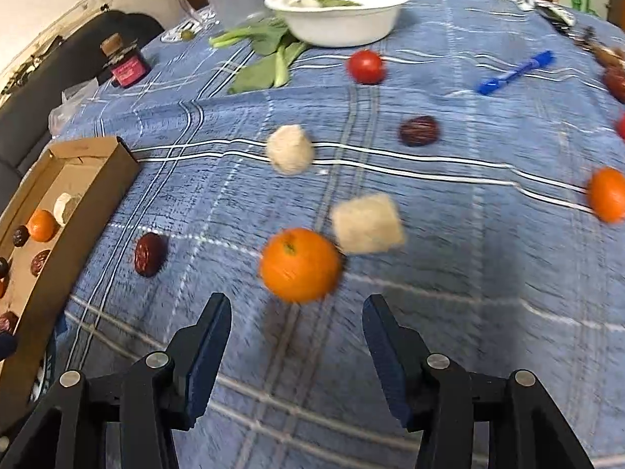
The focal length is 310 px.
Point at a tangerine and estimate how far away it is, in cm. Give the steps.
Pixel: (300, 264)
Edges: (261, 258), (340, 272)
Span in the image = sqrt((340 - 261)^2 + (272 - 258)^2) = 80 px
Actual span: about 3.7 cm
Depth = focal length * actual span / span in the image = 310 * 3.7 / 80 = 14.3 cm
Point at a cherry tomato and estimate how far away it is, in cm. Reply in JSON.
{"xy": [365, 65], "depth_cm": 22.0}
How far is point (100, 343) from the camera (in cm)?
16.5
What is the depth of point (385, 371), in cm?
8.2
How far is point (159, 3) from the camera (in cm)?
121.2
